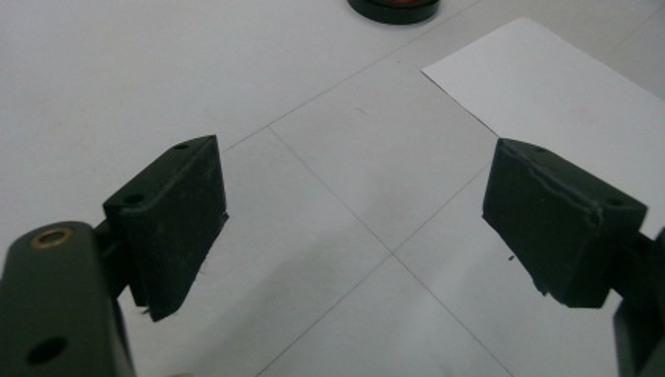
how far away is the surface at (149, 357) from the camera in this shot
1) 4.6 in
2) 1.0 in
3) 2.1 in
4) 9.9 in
1
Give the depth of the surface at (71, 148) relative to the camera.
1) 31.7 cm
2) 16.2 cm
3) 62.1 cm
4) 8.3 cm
2
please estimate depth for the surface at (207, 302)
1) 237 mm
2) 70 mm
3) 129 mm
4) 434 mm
3
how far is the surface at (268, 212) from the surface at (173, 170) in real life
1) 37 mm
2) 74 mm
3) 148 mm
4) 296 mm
2
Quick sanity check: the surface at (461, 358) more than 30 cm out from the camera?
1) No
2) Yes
1
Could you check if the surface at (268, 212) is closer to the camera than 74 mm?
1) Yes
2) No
2
